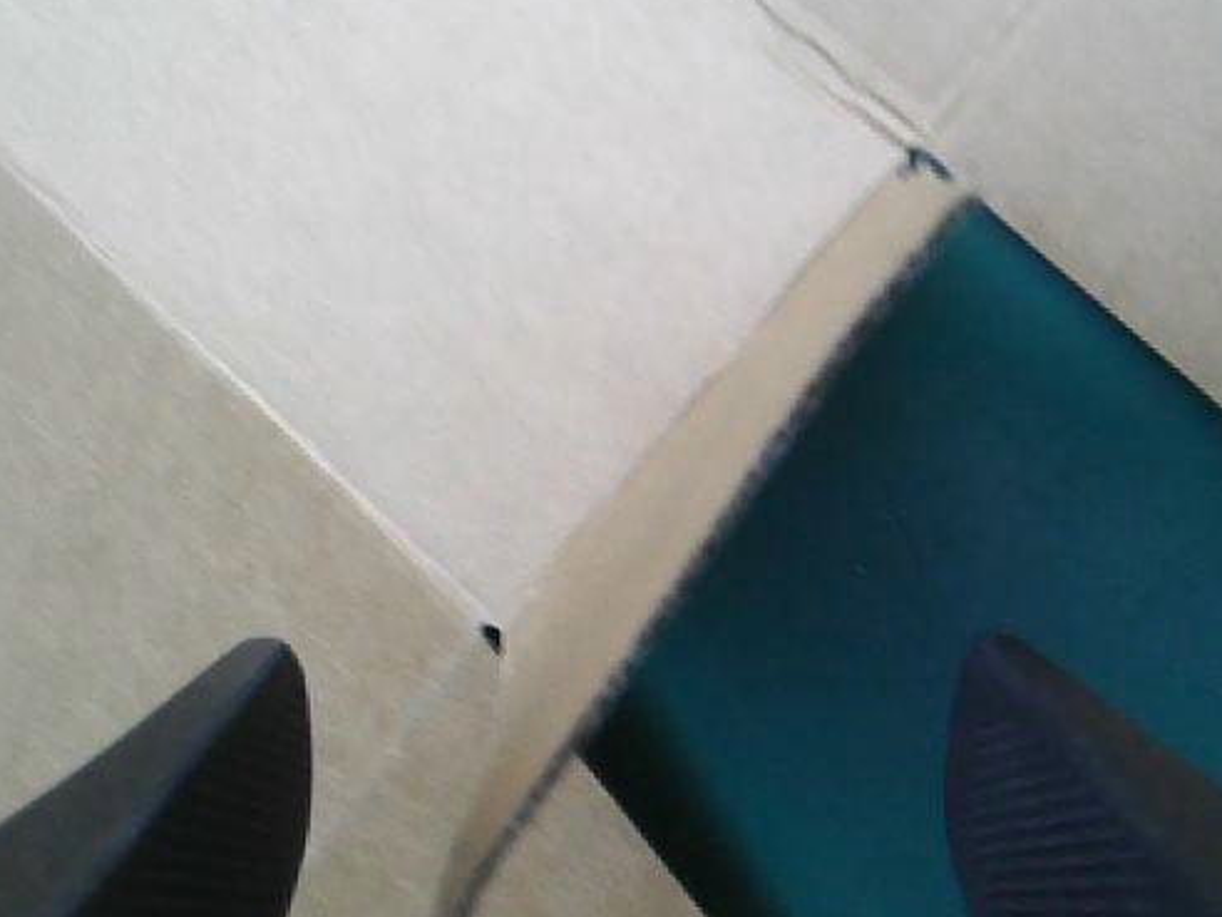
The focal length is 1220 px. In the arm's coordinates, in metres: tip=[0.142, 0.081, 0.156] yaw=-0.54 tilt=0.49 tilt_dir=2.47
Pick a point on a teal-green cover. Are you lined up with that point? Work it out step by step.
Teal-green cover: at (1002, 465)
Spot straight below the gripper: (839, 494)
Gap right in the picture: about 0.023 m
Gap up in the picture: about 0.008 m
Picture right, in the arm's axes = (cos(yaw), sin(yaw)) = (cos(-0.54), sin(-0.54)) = (0.858, -0.514)
Picture up, in the arm's axes = (-sin(yaw), cos(yaw)) = (0.514, 0.858)
Move = gap right * picture right + gap up * picture up = 0.023 * (0.858, -0.514) + 0.008 * (0.514, 0.858) = (0.024, -0.005) m
New position = tip + move = (0.142, 0.081) + (0.024, -0.005) = (0.166, 0.076) m
Length of the move = sqrt(0.024^2 + (-0.005)^2) = 0.025 m
Lined up (within 0.02 m)? 0.025 >= 0.02, so no
